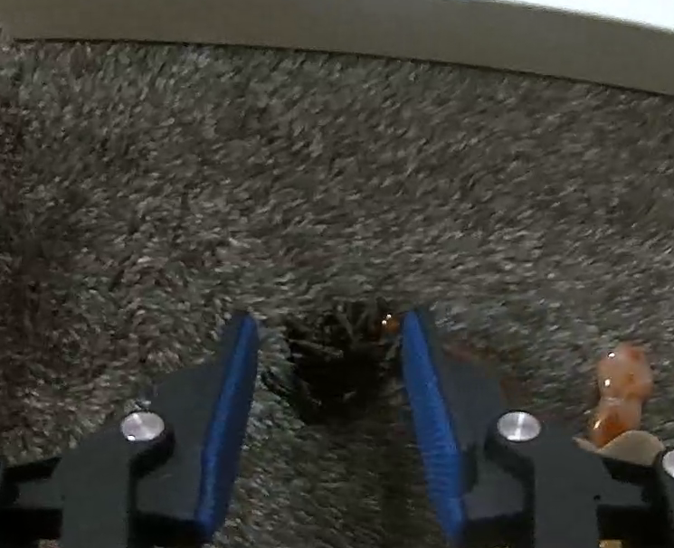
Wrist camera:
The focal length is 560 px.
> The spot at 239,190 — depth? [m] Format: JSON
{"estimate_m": 0.160}
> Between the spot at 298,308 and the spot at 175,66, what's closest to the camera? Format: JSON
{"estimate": "spot at 298,308"}
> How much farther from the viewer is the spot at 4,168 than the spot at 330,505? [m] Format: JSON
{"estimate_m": 0.031}
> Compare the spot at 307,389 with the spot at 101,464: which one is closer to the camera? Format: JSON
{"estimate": "spot at 101,464"}
